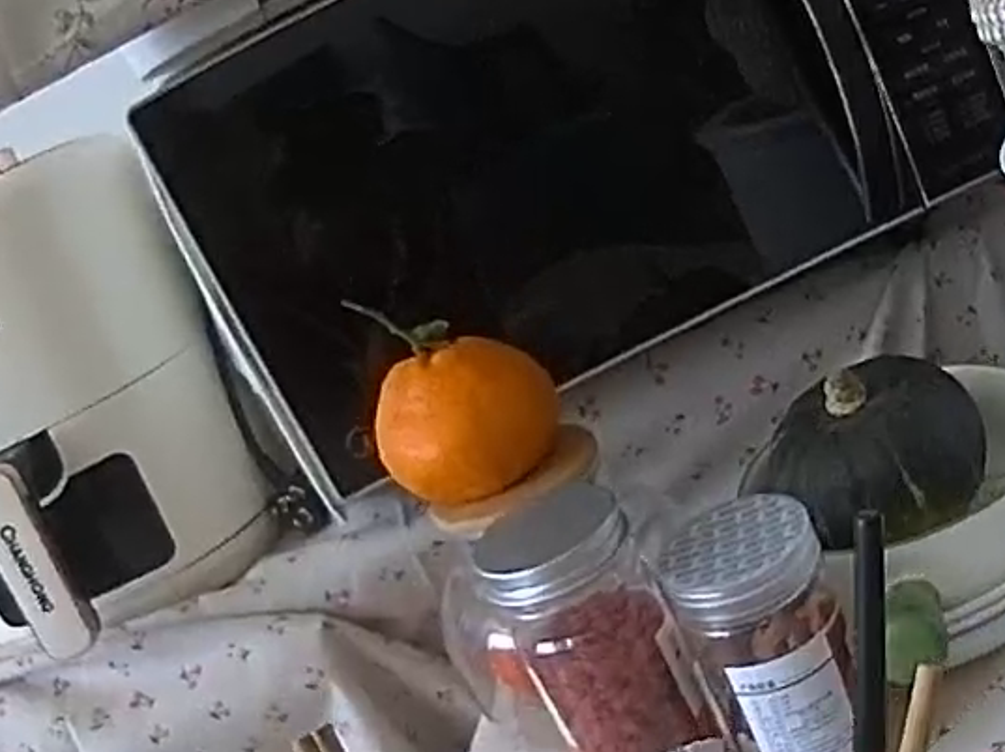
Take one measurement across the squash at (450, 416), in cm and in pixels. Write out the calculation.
Physical span: about 8.1 cm
Opposite edges: (375, 400), (554, 440)
Span in pixels = sqrt((554 - 375)^2 + (440 - 400)^2) = 183 px
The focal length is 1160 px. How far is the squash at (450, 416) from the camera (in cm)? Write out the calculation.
Distance = focal length * physical span / span in pixels = 1160 * 8.1 / 183 = 51.3 cm
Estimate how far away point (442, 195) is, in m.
0.568
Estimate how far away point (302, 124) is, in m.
0.540
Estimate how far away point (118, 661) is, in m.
0.654
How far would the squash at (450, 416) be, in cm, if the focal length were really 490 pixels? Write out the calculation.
Distance = focal length * physical span / span in pixels = 490 * 8.1 / 183 = 21.7 cm
